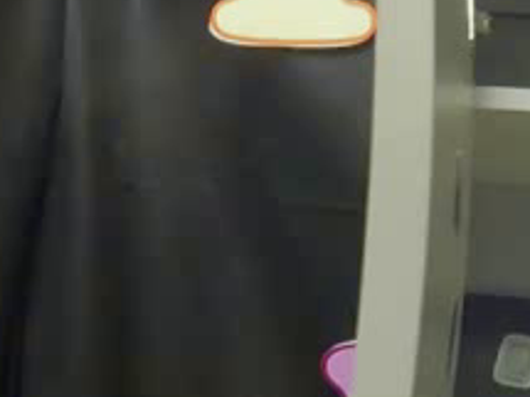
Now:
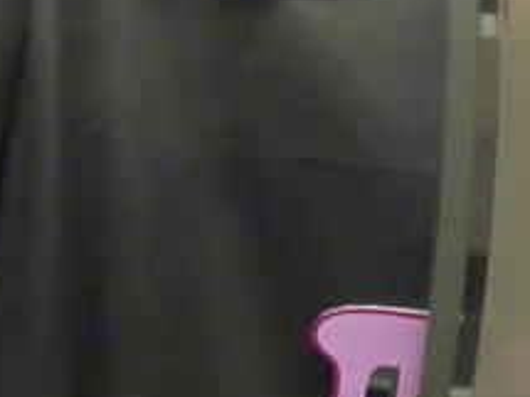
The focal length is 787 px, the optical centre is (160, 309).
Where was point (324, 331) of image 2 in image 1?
[332, 364]
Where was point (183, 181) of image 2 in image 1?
[204, 225]
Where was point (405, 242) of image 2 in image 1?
hidden
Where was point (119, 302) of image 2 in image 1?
[148, 336]
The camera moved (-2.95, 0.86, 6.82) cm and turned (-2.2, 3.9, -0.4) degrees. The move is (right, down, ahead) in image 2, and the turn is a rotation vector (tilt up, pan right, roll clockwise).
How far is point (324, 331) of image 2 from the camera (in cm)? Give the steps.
Same point in image 1: (332, 364)
Lens distortion: too large to triangulate
Depth by eye ~ 70.2 cm
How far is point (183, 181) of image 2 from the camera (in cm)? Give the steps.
Same point in image 1: (204, 225)
Lens distortion: too large to triangulate
Depth by eye ~ 73.2 cm
